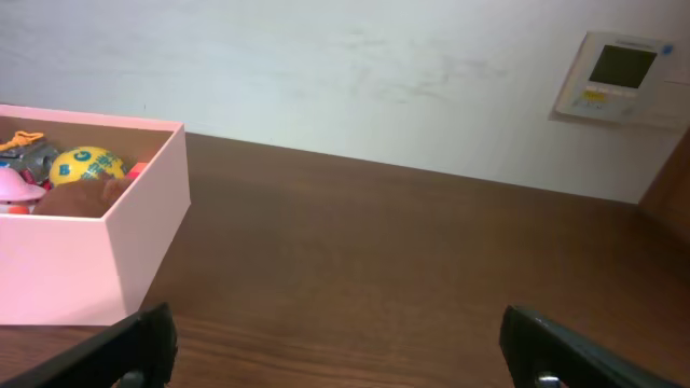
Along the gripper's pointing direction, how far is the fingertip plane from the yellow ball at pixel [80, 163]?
Approximately 9.6 in.

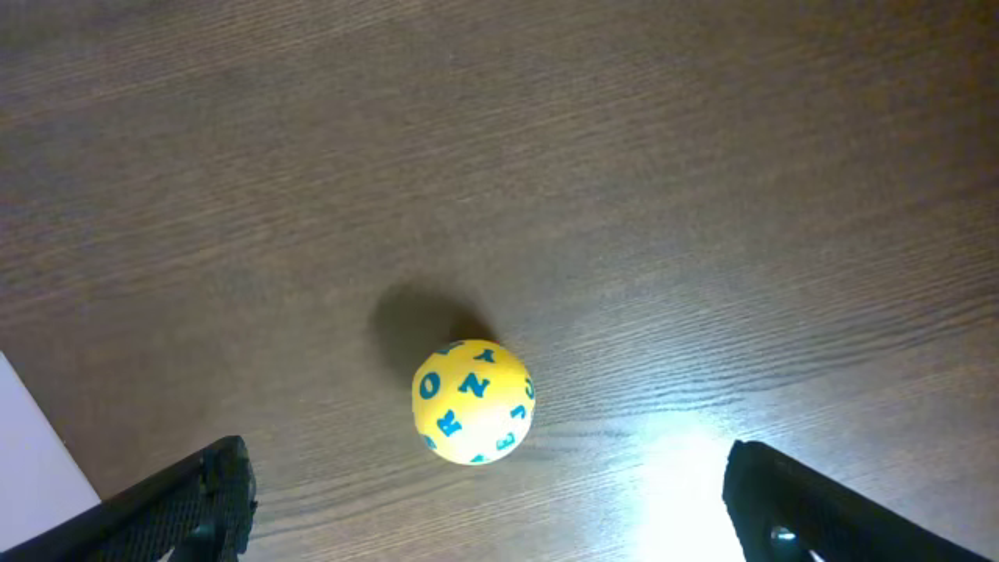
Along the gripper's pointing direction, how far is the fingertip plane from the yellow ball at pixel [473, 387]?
Approximately 5.2 in.

